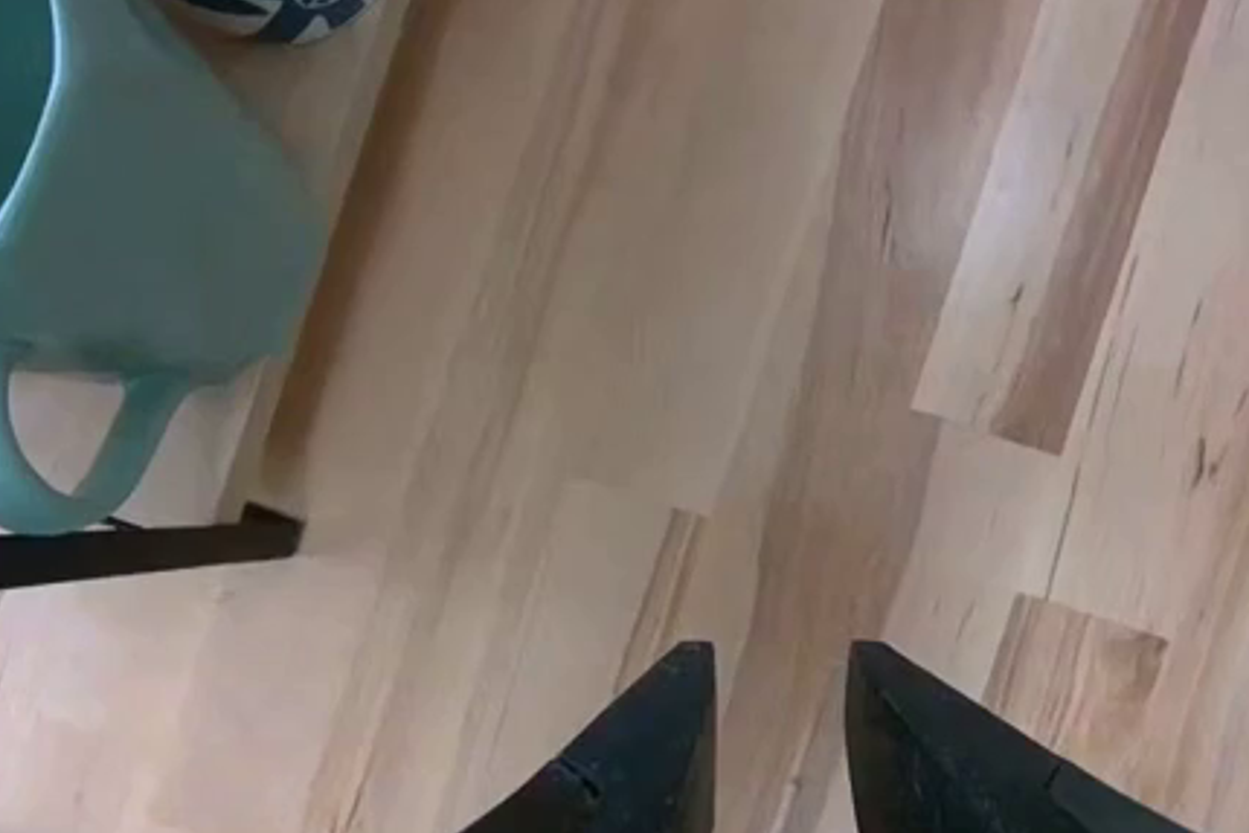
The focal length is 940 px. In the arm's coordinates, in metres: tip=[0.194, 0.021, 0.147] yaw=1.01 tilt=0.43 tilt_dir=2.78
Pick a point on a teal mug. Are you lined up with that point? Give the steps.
Teal mug: pixel (45, 213)
Spot straight below the gripper: (796, 630)
Gap right in the picture ≈ -0.115 m
Gap up in the picture ≈ 0.071 m
Picture right, in the arm's axes = (cos(yaw), sin(yaw)) = (cos(1.01), sin(1.01)) = (0.532, 0.847)
Picture up, in the arm's axes = (-sin(yaw), cos(yaw)) = (-0.847, 0.532)
Move = gap right × picture right + gap up × picture up = -0.115 × (0.532, 0.847) + 0.071 × (-0.847, 0.532) = (-0.121, -0.060) m
New position = tip + move = (0.194, 0.021) + (-0.121, -0.060) = (0.073, -0.039) m
Distance to move = √((-0.121)² + (-0.060)²) = 0.135 m
Lined up (within 0.02 m)? 0.135 ≥ 0.02, so no
